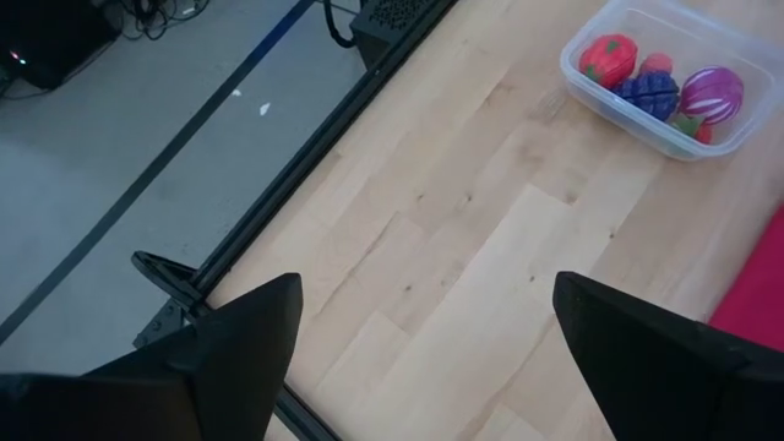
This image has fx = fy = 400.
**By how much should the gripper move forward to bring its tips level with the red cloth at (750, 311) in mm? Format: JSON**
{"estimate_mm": 187}

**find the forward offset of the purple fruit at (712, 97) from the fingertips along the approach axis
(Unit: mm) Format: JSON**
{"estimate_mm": 271}

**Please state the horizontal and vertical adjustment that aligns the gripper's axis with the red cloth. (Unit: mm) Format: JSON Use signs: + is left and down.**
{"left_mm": -285, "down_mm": 124}

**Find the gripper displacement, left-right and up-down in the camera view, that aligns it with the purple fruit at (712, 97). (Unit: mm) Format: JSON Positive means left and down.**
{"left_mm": -271, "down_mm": -43}

